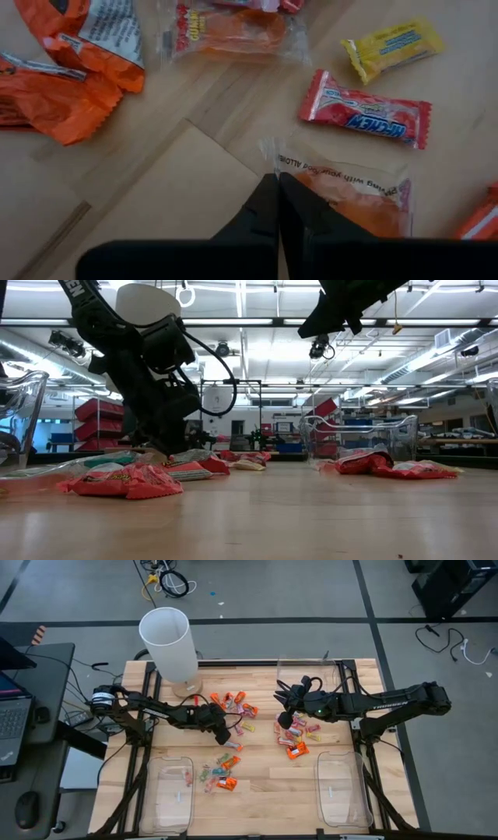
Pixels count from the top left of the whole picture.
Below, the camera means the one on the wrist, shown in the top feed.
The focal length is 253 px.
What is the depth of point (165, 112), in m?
0.11
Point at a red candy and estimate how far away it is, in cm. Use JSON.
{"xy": [364, 117], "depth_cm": 11.3}
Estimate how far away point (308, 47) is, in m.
0.13
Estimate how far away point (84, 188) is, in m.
0.10
